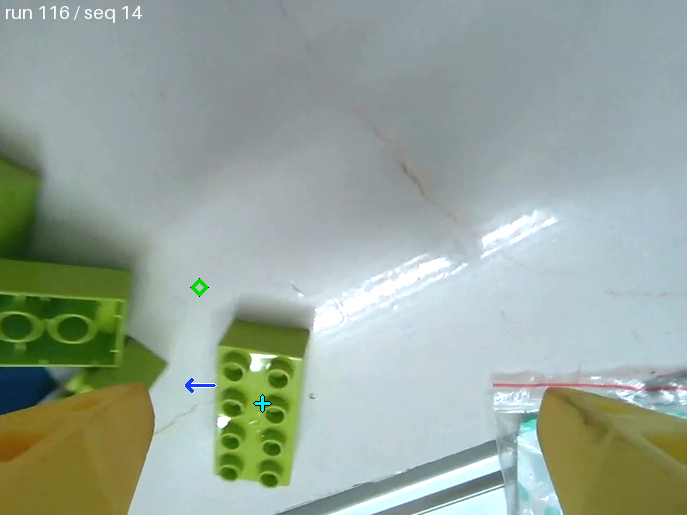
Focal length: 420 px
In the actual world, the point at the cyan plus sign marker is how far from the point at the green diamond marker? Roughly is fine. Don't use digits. fifty-one millimetres
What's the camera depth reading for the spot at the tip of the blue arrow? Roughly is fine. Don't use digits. one hundred eighty-one millimetres
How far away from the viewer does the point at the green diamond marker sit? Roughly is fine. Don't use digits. one hundred sixty-four millimetres
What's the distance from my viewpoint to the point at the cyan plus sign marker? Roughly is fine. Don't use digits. one hundred fifty-seven millimetres
